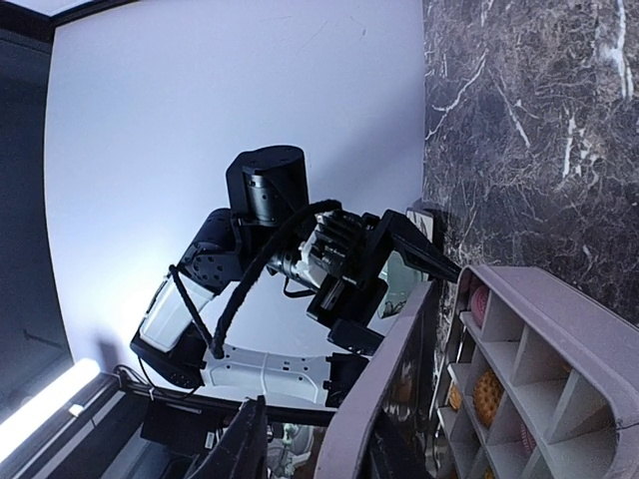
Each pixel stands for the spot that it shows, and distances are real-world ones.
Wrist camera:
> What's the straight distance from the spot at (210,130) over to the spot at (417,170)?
Roughly 42.7 cm
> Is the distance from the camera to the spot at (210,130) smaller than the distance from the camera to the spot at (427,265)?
No
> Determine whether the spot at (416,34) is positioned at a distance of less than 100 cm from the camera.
Yes
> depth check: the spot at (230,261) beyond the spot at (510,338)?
Yes
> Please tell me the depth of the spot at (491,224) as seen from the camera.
Roughly 29.4 cm
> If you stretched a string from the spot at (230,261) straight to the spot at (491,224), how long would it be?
Roughly 25.6 cm
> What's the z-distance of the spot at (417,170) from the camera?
Roughly 63.3 cm
